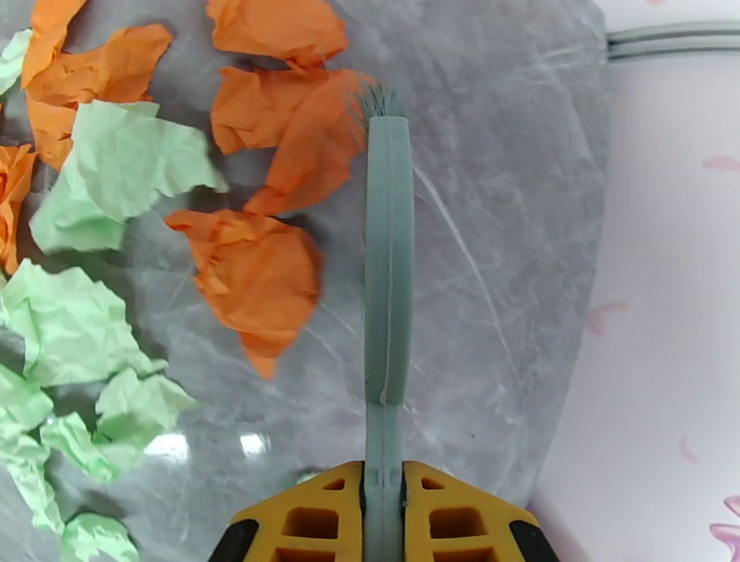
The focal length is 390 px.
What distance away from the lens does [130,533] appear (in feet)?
0.545

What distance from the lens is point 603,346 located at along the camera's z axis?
1.297 feet

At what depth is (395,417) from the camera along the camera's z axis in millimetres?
81

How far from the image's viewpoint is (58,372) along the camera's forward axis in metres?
0.140

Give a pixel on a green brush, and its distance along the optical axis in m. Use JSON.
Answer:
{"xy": [386, 258], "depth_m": 0.074}

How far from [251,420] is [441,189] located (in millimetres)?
177

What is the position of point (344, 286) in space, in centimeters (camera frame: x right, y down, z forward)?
(-1.9, 0.2, 21.5)

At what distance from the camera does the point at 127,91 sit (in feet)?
0.445

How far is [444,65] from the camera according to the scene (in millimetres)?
221

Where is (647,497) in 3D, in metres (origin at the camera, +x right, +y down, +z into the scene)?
(0.302, 0.242, 0.299)

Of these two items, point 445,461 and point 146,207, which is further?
point 445,461

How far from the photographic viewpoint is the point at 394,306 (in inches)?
2.96

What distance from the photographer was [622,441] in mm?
349

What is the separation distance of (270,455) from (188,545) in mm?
99

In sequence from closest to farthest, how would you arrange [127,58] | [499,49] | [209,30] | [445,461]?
[127,58] → [209,30] → [499,49] → [445,461]

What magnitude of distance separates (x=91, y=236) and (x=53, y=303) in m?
0.040

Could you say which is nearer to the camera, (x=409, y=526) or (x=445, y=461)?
(x=409, y=526)

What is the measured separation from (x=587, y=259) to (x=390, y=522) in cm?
34.0
